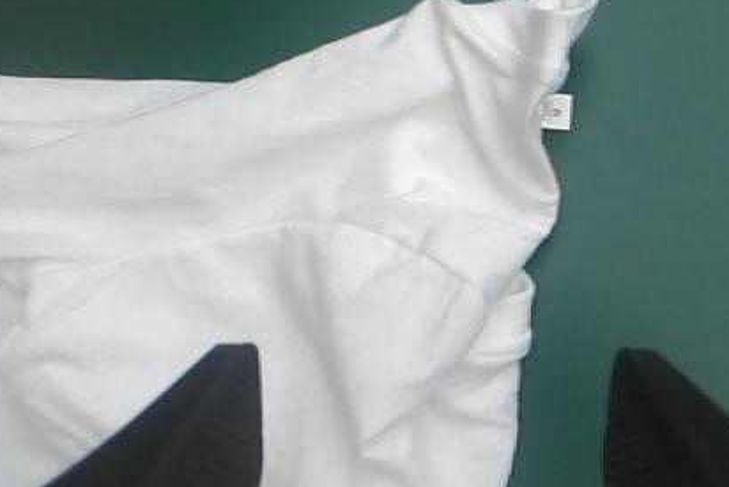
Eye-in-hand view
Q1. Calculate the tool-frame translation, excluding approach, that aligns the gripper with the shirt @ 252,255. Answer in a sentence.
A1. Move 0.075 m to the left and 0.089 m down.

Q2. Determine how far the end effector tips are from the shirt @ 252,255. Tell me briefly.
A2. 0.259 m away.

